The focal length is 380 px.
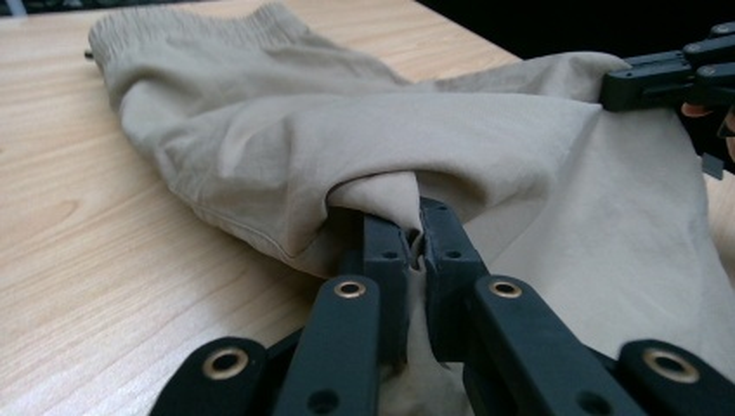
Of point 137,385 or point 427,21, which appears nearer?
point 137,385

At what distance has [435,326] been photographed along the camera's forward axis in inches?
3.17

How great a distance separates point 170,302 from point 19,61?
25.4 centimetres

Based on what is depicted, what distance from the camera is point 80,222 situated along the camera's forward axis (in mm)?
204

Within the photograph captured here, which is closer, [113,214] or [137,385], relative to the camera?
[137,385]

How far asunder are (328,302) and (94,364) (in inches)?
5.99

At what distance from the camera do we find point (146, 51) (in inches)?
10.06

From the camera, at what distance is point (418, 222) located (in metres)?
0.092

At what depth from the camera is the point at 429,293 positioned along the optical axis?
3.25 inches

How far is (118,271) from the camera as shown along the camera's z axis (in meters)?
0.190

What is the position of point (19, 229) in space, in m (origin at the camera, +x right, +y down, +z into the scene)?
(-0.181, 0.011, 0.194)

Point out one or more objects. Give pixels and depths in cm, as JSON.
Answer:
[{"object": "fabric", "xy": [382, 196], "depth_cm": 9.5}]

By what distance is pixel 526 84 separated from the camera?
0.749ft

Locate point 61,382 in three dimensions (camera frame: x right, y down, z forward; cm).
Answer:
(-12.6, 7.1, 15.3)

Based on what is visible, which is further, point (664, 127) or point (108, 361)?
point (664, 127)

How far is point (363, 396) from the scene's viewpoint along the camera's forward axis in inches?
1.91

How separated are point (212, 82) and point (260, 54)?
0.074 m
